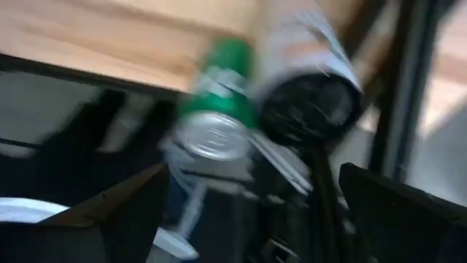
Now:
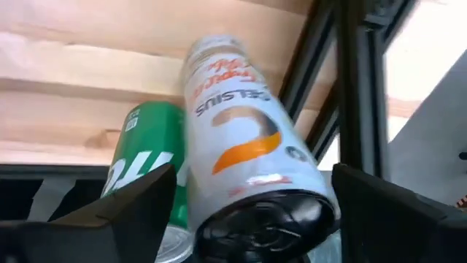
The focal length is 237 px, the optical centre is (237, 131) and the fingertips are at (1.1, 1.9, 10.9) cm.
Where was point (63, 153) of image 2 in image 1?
[147, 72]
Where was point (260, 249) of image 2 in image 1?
[302, 128]
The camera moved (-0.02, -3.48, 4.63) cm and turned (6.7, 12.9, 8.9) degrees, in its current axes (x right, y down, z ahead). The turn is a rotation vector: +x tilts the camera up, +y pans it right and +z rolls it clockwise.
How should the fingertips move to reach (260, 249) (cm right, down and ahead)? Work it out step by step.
Match in image 1: (302, 128)
Lens distortion: small
Without the rotation = (302, 128) rotated by (-6.7, -12.9, -8.9) degrees = (248, 150)
Shift in y = 150 - 249 = -99 px
Pixels from centre = 150 - 131 = 19 px
Depth = (focal length * move down - pixels from centre * move ahead) / shift = (237 * (-3.48) - 19 * 4.63) / (-99) = (-824.76 - 87.97) / (-99) = -912.73 / (-99) = 9.2 cm
Right of the camera = (x - centre x) * depth / focal length = (260 - 237) * 9.2 / 237 = 0.9 cm
Down from the camera = (y - centre y) * depth / focal length = (249 - 131) * 9.2 / 237 = 4.6 cm
From the fingertips = (right, down, depth) - fingertips = (0.9, 4.6, 9.2) - (1.1, 1.9, 10.9) = (-0.2, 2.7, -1.7) cm
Between the fingers? no
